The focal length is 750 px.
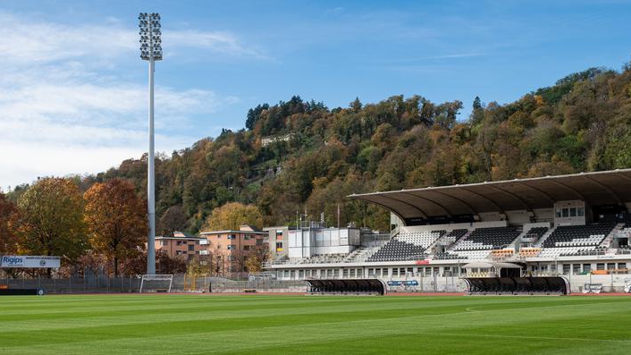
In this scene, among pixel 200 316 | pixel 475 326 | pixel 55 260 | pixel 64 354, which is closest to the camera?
pixel 64 354

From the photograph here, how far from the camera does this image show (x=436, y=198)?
78120 millimetres

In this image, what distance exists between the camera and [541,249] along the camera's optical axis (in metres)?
68.1

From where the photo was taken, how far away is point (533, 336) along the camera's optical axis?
53.2 ft

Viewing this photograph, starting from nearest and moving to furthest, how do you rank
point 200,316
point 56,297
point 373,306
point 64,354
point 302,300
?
1. point 64,354
2. point 200,316
3. point 373,306
4. point 302,300
5. point 56,297

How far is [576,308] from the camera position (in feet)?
90.3

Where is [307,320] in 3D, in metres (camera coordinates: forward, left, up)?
(22.27, 0.23, -4.29)

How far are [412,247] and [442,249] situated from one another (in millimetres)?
3791

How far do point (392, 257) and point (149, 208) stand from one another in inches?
1007

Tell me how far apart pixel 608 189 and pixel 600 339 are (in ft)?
188

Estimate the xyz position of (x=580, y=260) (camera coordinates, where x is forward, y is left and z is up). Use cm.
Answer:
(6465, -2285, -722)

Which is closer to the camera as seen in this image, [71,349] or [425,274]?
[71,349]

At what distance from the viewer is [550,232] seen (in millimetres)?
71134

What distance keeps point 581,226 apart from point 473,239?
1054 cm

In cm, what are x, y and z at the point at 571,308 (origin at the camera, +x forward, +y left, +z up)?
(2691, -924, -475)

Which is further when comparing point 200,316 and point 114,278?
point 114,278

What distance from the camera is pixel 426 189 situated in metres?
73.9

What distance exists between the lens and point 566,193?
233 ft

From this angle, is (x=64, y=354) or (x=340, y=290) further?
(x=340, y=290)

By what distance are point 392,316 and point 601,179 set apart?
48.1 metres

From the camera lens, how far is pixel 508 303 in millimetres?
31912

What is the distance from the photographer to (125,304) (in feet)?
116

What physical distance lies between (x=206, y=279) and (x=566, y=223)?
3534cm
